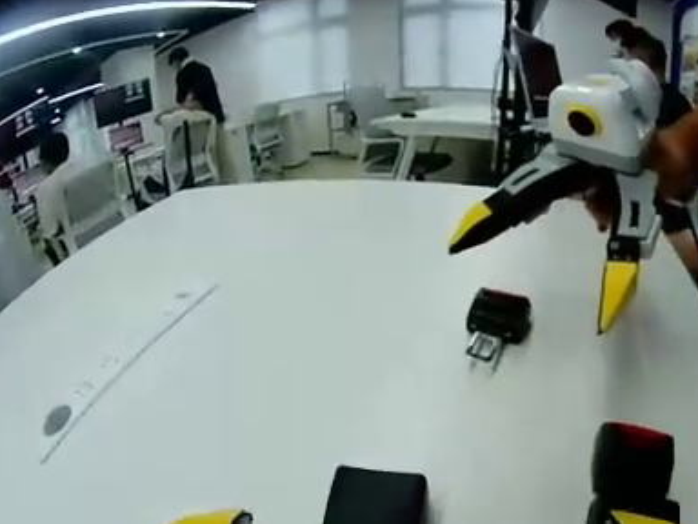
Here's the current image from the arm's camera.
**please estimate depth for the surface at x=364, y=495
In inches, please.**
6.4 inches or so.

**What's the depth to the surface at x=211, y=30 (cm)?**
434.2 centimeters, roughly.

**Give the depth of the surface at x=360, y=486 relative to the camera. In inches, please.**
About 6.5 inches from the camera.

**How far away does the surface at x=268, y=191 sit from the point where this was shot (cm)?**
Estimated at 78.3 centimeters.

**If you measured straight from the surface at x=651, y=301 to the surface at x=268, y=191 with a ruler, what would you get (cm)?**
69.9 centimeters or so.

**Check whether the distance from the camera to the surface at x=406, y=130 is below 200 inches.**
Yes

